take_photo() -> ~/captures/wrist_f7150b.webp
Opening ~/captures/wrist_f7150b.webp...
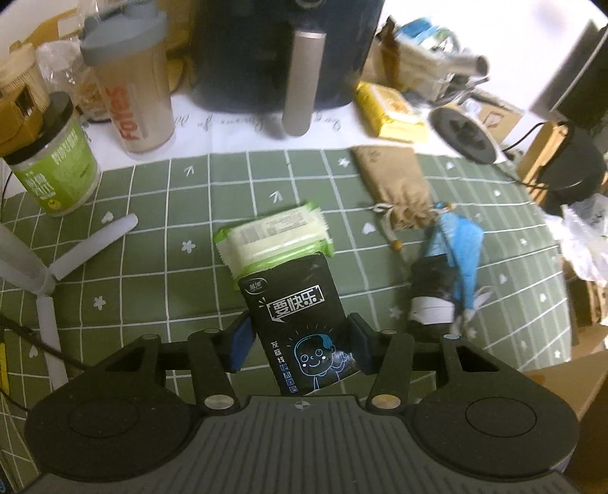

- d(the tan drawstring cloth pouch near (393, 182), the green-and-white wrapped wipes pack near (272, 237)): 16.4 centimeters
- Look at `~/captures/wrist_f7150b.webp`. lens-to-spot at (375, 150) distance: 34.7 centimeters
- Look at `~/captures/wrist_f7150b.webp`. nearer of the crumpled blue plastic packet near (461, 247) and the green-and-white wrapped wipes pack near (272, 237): the green-and-white wrapped wipes pack
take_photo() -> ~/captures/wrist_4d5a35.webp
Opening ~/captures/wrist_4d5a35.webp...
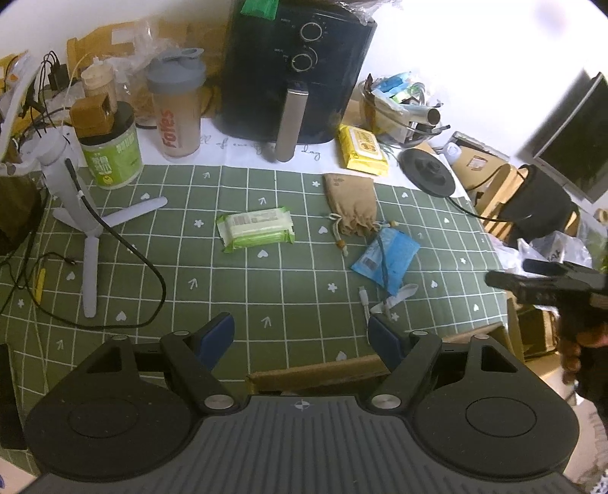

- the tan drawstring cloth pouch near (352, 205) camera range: 46.0 centimeters
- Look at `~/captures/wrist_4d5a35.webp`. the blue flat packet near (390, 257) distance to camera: 43.3 centimeters
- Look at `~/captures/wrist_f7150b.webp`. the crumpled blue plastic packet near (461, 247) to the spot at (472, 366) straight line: 27.4 centimeters
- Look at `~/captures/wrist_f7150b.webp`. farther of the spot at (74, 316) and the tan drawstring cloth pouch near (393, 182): the tan drawstring cloth pouch near (393, 182)
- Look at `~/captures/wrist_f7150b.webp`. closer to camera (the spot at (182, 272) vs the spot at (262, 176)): the spot at (182, 272)
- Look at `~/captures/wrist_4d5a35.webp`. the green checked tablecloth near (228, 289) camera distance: 36.3 centimeters
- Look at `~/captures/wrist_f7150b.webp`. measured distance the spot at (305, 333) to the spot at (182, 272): 16.4 centimeters
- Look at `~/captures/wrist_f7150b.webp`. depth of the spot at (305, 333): 13.5 centimeters
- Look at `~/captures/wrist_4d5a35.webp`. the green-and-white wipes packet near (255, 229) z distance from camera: 39.2 centimeters
